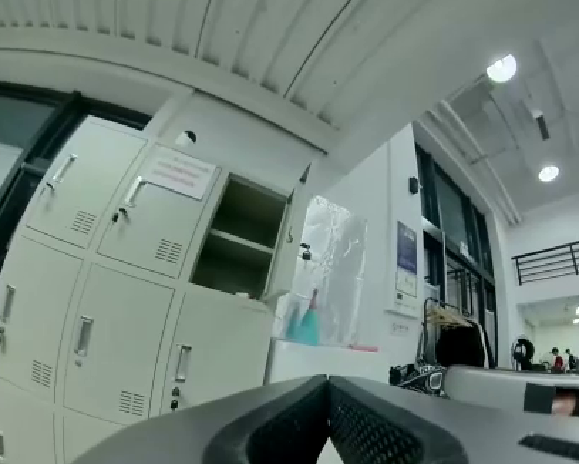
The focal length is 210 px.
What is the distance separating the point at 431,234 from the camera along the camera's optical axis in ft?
8.577

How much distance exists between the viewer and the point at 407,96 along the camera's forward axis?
1091 mm

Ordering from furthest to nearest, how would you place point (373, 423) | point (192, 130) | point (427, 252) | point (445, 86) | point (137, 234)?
point (427, 252)
point (192, 130)
point (445, 86)
point (137, 234)
point (373, 423)

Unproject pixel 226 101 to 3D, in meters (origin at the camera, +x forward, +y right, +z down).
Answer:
(1.520, -0.475, -0.960)

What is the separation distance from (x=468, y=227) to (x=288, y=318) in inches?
203.32

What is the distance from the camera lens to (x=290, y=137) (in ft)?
5.433

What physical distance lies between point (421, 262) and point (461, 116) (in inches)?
145.21

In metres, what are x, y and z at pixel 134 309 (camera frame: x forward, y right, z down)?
(0.528, -0.442, 0.196)

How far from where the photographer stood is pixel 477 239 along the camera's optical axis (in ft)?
12.026

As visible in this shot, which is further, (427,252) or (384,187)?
(427,252)

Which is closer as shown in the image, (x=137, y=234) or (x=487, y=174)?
(x=137, y=234)

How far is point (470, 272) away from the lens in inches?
119.37

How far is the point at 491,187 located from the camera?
4.009 meters

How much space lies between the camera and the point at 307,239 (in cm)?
93.0

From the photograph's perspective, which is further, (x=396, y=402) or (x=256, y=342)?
(x=256, y=342)

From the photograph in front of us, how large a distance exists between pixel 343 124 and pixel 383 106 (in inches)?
20.34

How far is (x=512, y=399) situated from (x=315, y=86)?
1.833 meters

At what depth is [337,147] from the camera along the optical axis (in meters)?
1.617

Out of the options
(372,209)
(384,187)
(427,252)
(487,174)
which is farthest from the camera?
(487,174)

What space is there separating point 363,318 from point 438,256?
6.958 ft

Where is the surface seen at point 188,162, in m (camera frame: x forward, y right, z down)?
(0.749, -0.357, -0.248)

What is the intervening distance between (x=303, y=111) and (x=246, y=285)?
55.08 inches

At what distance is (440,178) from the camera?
3847mm
